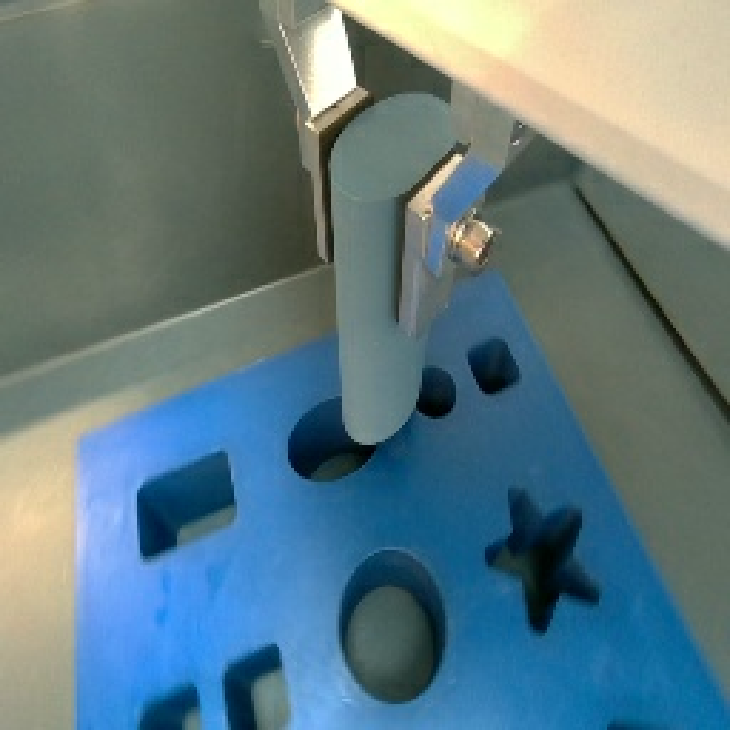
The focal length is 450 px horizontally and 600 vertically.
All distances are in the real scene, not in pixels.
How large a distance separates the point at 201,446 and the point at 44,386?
15.1 centimetres

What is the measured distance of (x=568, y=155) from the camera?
0.337 meters

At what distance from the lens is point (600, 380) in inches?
10.80

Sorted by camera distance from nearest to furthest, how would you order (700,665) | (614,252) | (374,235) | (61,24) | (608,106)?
(608,106)
(374,235)
(700,665)
(61,24)
(614,252)

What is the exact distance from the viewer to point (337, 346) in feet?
0.758

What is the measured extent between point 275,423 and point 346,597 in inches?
2.68

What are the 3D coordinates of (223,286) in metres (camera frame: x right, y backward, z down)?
(-0.091, -0.306, -0.040)

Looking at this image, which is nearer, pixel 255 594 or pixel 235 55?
pixel 255 594

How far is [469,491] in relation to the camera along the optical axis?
19.6cm

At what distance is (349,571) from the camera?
0.183 meters

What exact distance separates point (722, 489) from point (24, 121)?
1.312 ft

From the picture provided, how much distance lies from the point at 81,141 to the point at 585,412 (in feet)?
1.013

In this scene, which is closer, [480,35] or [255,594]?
[480,35]

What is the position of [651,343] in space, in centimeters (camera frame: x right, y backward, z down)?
(19.0, -28.5, -1.0)

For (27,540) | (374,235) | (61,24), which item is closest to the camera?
(374,235)

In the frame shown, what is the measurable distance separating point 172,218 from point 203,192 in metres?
0.023

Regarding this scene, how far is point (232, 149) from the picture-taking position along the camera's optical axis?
0.866ft

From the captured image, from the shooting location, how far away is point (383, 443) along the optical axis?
0.681 ft

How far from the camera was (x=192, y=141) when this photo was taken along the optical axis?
25.5cm

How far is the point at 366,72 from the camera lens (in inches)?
10.42

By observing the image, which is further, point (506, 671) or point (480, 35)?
point (506, 671)

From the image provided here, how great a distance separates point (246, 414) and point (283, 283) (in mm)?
117

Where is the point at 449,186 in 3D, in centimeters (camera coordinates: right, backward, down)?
(2.2, -10.7, -3.2)
